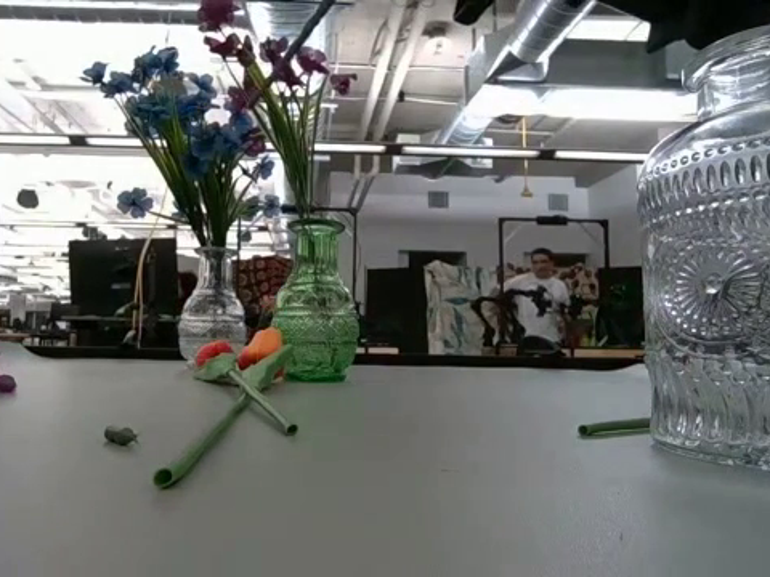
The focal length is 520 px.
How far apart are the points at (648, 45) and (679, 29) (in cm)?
2.4
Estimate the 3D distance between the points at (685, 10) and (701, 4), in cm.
1.1
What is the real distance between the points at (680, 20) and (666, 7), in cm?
1.6
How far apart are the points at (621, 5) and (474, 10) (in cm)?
10.3
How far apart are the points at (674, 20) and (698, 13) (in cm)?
1.4
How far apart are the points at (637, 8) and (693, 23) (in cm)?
3.8
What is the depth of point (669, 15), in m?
0.365
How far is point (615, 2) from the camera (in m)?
0.370
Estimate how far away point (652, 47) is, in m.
0.377
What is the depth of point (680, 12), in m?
0.355
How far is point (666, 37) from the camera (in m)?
0.364
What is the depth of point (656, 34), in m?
0.373
